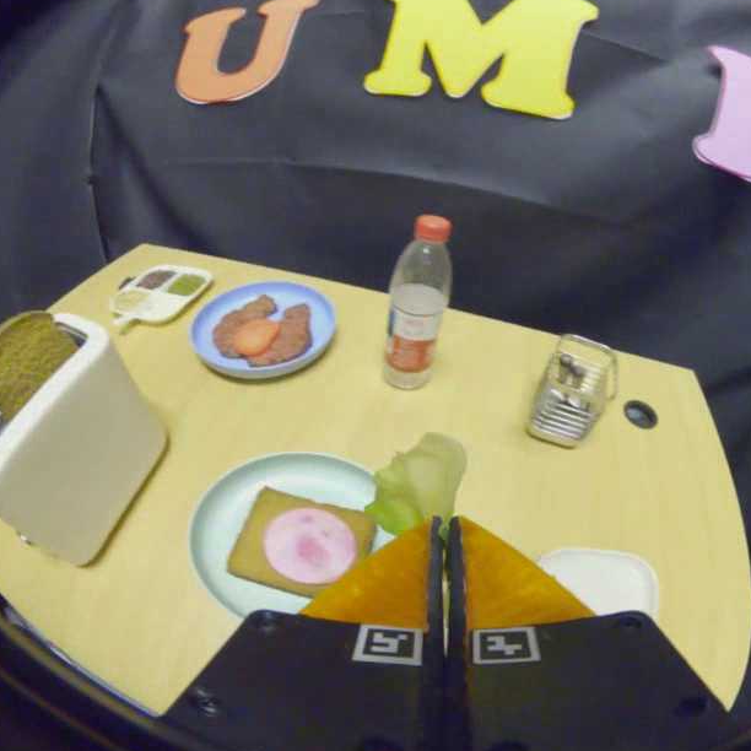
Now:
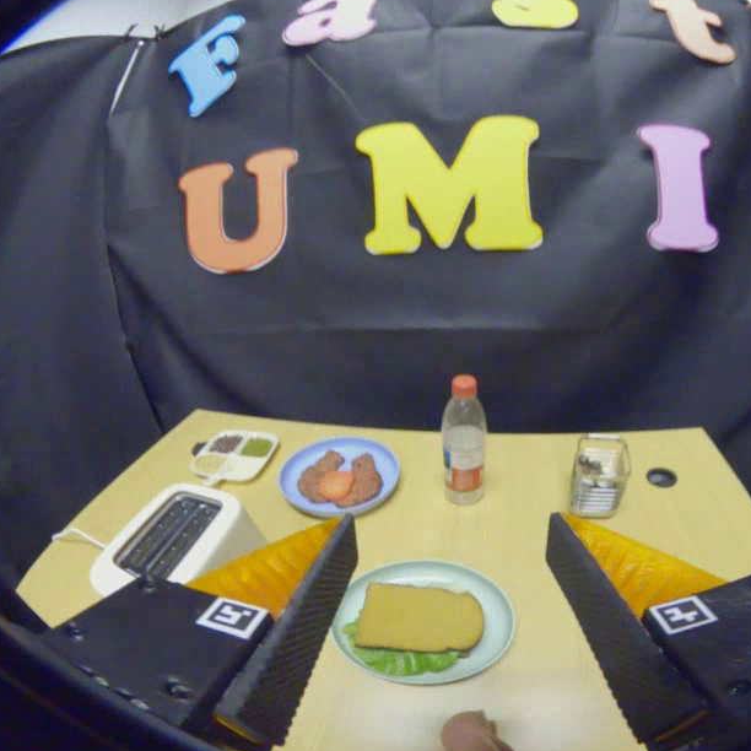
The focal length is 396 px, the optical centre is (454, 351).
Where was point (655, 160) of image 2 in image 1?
[723, 77]
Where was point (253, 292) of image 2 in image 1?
[230, 124]
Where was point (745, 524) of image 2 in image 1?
[715, 495]
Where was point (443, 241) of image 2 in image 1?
[455, 91]
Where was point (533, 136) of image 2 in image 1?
[589, 16]
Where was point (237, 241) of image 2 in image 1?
[227, 73]
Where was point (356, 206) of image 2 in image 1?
[366, 47]
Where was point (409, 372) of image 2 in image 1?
[381, 223]
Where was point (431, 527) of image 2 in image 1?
[352, 410]
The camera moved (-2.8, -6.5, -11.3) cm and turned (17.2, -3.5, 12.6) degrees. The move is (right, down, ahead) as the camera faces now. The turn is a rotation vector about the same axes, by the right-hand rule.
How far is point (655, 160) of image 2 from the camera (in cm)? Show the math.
Same point in image 1: (723, 77)
Lens distortion: too large to triangulate
Estimated depth ≈ 61.8 cm
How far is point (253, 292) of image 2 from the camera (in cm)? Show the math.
Same point in image 1: (230, 124)
Lens distortion: too large to triangulate
Estimated depth ≈ 80.6 cm
